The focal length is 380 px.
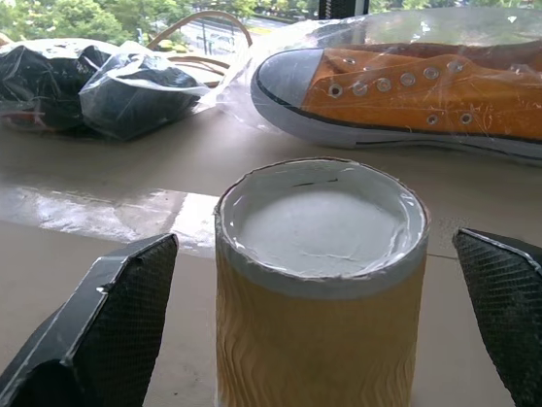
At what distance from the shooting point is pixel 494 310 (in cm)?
8.0

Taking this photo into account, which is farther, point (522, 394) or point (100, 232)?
point (100, 232)

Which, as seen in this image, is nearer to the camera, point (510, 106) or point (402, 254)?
point (402, 254)

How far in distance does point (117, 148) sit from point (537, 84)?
301mm

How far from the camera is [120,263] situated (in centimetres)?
7.3

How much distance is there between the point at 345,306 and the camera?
8.1 centimetres

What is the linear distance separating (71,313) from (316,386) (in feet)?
0.174

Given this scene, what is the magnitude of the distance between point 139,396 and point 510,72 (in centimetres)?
27.8

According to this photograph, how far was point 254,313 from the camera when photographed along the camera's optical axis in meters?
0.086

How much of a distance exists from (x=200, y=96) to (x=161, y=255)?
26.4cm

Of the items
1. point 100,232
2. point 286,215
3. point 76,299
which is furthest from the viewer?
point 100,232

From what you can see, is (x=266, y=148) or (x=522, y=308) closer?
(x=522, y=308)

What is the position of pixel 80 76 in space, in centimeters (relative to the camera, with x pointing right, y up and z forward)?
(-14.5, 9.7, 29.1)

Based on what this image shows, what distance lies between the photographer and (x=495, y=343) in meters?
0.079

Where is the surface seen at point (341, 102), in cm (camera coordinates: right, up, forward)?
(4.8, 6.9, 25.8)

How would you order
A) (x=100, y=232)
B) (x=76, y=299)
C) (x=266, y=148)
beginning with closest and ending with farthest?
(x=76, y=299)
(x=100, y=232)
(x=266, y=148)

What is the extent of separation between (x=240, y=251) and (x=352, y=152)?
8.11 inches

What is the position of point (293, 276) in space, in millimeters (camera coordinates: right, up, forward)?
(5, -15, 80)

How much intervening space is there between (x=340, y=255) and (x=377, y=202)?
0.068ft

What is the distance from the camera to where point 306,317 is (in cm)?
8.1

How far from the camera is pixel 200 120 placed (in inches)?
13.46

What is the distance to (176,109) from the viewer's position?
0.321 meters

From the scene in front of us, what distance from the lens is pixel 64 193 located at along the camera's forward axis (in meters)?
0.251
